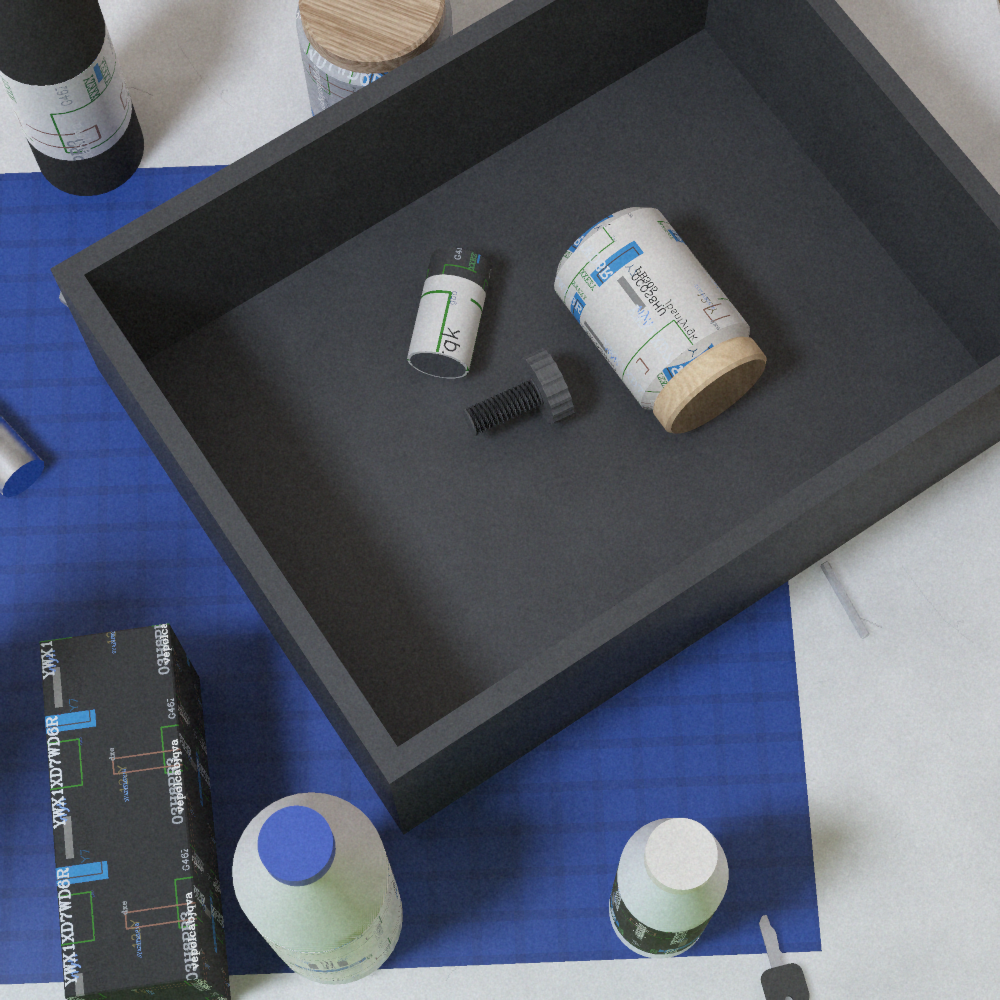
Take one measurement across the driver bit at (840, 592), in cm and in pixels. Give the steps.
True size ≈ 4.3 cm
Edge pixels: (824, 563), (865, 636)
Apparent size = sqrt((865 - 824)^2 + (636 - 563)^2) = 84 px
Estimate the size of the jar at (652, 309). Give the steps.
True size ≈ 11.7 cm
Edge pixels: (591, 227), (726, 408)
Apparent size = sqrt((726 - 591)^2 + (408 - 227)^2) = 226 px
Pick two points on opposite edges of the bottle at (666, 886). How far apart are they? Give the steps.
True size ≈ 4.5 cm
Edge pixels: (619, 863), (714, 911)
Apparent size = sqrt((714 - 619)^2 + (911 - 863)^2) = 106 px
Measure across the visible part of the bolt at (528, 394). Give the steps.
True size ≈ 5.4 cm
Edge pixels: (467, 423), (563, 379)
Apparent size = sqrt((563 - 467)^2 + (423 - 379)^2) = 106 px
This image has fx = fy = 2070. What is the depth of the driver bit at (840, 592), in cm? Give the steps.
Depth = focal length * true size / apparent size = 2070 * 4.3 / 84 = 106.0 cm
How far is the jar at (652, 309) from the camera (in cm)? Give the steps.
Depth = focal length * true size / apparent size = 2070 * 11.7 / 226 = 107.2 cm
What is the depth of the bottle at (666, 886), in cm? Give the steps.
Depth = focal length * true size / apparent size = 2070 * 4.5 / 106 = 87.9 cm
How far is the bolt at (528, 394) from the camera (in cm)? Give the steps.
Depth = focal length * true size / apparent size = 2070 * 5.4 / 106 = 105.5 cm
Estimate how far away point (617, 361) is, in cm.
105.1
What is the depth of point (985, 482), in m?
1.07
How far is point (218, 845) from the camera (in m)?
1.01
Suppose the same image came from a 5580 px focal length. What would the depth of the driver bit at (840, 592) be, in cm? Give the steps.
Depth = focal length * true size / apparent size = 5580 * 4.3 / 84 = 285.6 cm
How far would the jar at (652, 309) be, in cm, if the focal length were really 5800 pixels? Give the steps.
Depth = focal length * true size / apparent size = 5800 * 11.7 / 226 = 300.3 cm
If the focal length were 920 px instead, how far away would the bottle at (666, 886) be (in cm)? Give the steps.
Depth = focal length * true size / apparent size = 920 * 4.5 / 106 = 39.1 cm
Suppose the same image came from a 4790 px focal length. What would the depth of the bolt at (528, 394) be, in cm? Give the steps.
Depth = focal length * true size / apparent size = 4790 * 5.4 / 106 = 244.0 cm
